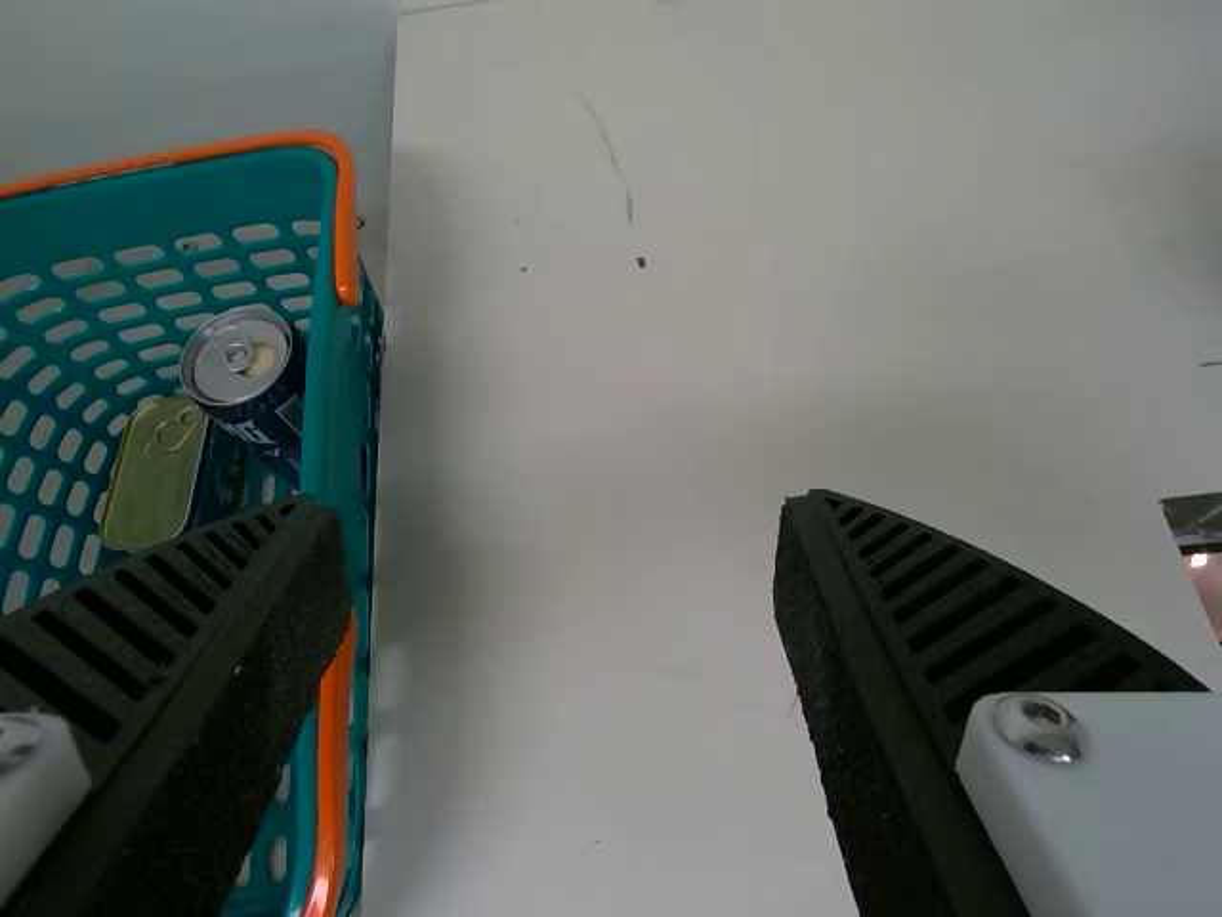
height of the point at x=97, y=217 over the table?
Approx. 0.019 meters
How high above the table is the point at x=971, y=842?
Approx. 0.214 meters
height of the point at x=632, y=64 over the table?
Approx. 0.000 meters
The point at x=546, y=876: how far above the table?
Approx. 0.000 meters
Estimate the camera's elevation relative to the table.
Approx. 0.289 meters
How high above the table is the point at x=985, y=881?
Approx. 0.217 meters
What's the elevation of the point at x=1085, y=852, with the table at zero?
Approx. 0.222 meters
